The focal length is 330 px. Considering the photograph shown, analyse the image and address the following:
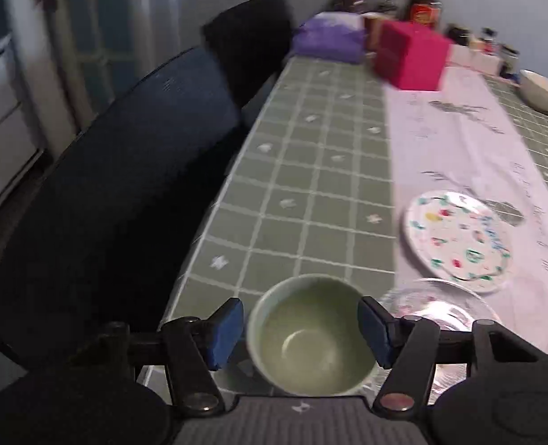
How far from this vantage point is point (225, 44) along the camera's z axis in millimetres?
486

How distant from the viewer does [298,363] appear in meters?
0.26

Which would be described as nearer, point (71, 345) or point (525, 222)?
point (71, 345)

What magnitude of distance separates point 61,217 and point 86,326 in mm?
85

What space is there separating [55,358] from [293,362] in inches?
7.26

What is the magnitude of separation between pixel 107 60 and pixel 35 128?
0.55 m

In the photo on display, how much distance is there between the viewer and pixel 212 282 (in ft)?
1.01

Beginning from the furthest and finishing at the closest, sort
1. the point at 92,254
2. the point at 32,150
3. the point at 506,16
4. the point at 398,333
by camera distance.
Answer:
the point at 32,150 → the point at 506,16 → the point at 92,254 → the point at 398,333

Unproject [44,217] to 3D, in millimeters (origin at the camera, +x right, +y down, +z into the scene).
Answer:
(-172, -4, 206)

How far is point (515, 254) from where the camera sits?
329 mm

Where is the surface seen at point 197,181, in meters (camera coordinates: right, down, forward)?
(-0.097, -0.051, 0.410)

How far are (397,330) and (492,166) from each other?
477mm

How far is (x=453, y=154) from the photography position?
1.496 ft

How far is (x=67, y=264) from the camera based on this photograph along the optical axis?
217 millimetres

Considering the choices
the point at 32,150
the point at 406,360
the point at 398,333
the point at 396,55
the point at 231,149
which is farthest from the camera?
the point at 32,150

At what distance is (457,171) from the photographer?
0.43 metres

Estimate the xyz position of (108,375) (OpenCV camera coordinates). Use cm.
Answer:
(-3.9, 3.5, 6.4)

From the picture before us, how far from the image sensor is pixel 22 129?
1299 millimetres

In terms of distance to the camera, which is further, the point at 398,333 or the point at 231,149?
the point at 231,149

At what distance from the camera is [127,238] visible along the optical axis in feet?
0.96

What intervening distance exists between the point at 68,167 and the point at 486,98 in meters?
0.80

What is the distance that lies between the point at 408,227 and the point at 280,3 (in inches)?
25.30

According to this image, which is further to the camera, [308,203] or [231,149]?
[231,149]
